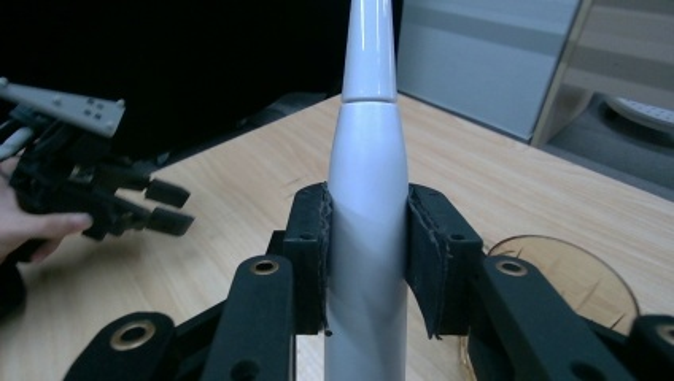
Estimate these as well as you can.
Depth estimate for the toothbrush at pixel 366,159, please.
The depth is 9.4 cm.
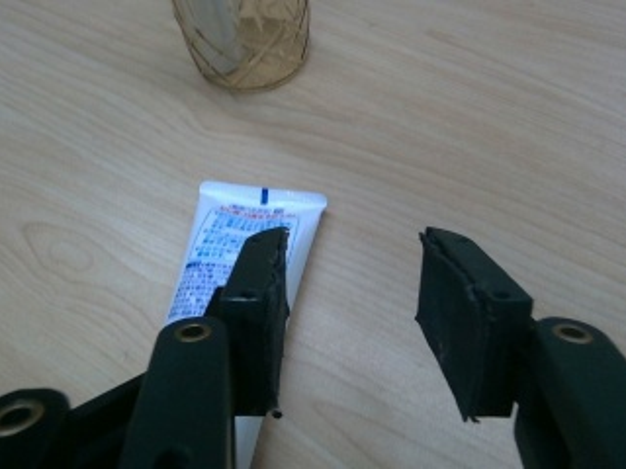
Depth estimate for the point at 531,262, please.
The depth is 18.7 cm.
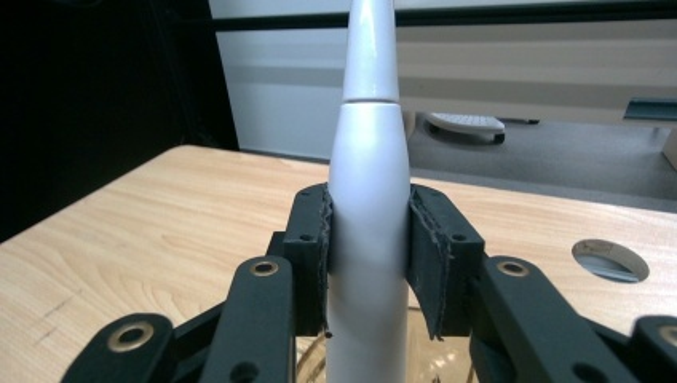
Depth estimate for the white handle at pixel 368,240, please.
The depth is 9.4 cm.
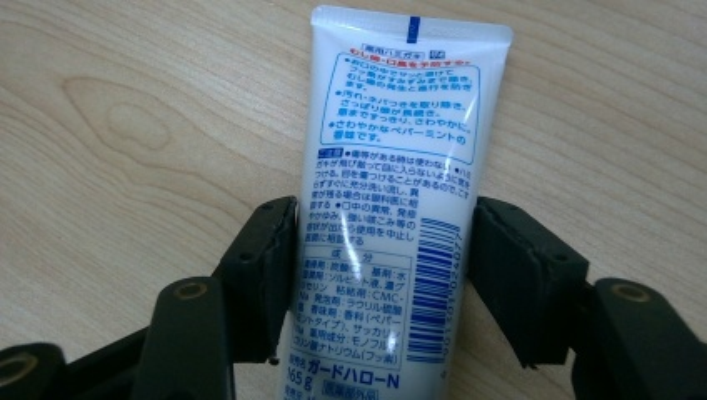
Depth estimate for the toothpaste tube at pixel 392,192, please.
The depth is 8.7 cm.
